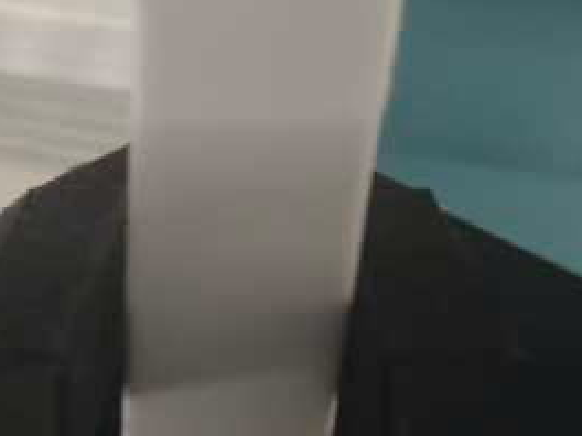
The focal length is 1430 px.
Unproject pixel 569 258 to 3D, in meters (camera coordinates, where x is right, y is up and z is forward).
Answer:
(0.118, -0.017, 0.617)

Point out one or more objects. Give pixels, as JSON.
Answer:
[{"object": "broad rim band", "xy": [245, 49]}]

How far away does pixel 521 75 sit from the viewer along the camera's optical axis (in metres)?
0.574

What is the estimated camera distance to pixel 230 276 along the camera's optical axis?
117mm

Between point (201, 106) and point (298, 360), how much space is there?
0.082 ft

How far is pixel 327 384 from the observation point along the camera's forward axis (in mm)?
122

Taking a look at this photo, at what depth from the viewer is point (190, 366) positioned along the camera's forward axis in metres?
0.123

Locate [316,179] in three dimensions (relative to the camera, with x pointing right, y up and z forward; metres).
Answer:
(0.002, 0.003, 0.111)

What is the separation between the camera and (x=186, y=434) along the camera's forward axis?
127mm

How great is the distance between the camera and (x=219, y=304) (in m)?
0.119

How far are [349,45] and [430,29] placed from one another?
1.549 ft

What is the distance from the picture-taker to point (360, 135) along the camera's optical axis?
0.108m

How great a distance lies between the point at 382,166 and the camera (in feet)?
1.983
